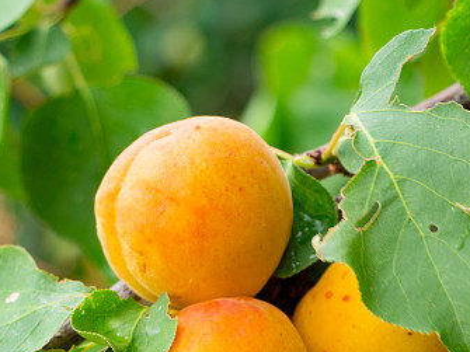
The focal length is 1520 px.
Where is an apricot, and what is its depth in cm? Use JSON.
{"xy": [195, 212], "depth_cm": 35.0}
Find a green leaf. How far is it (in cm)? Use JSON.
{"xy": [427, 208], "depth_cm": 34.5}
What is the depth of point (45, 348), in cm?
37.6
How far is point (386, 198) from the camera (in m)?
0.35
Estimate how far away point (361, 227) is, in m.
0.34
